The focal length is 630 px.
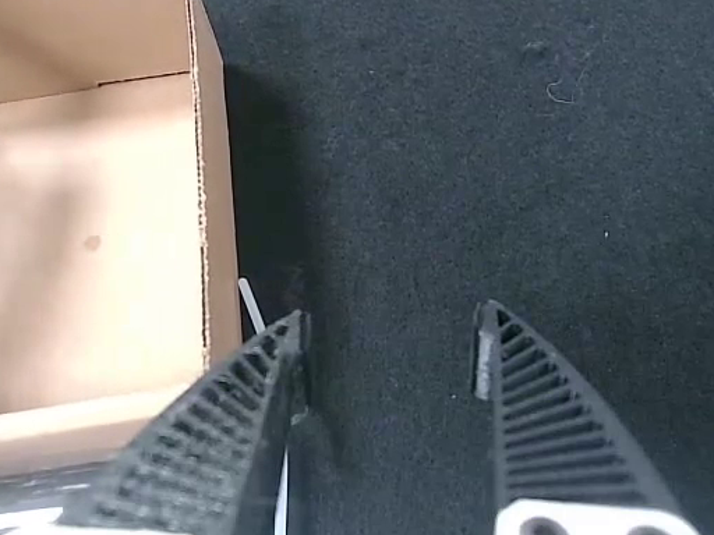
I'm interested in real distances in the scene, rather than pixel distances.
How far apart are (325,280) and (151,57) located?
0.11 m

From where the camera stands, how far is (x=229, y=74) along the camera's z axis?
0.812 feet

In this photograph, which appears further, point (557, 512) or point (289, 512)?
point (289, 512)

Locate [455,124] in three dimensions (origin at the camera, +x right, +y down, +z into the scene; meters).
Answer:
(0.036, -0.053, 0.230)

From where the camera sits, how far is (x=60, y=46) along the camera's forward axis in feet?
0.73

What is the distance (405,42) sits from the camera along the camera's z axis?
24.7 centimetres

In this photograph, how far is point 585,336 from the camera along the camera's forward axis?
0.641 feet

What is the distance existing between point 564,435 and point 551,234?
12.4 cm

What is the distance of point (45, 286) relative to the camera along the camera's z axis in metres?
0.21

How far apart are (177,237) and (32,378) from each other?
0.06 metres

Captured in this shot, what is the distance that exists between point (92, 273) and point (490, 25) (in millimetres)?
175

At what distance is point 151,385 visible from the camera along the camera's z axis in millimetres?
199

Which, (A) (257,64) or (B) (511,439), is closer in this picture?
(B) (511,439)

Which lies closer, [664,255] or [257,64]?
[664,255]

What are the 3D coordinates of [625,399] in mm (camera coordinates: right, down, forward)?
(79, 39, 187)

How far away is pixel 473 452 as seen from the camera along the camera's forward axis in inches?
7.29

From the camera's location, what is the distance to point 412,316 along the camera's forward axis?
0.664 ft

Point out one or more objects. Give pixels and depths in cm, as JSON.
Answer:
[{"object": "table", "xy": [557, 91], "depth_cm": 23.3}]
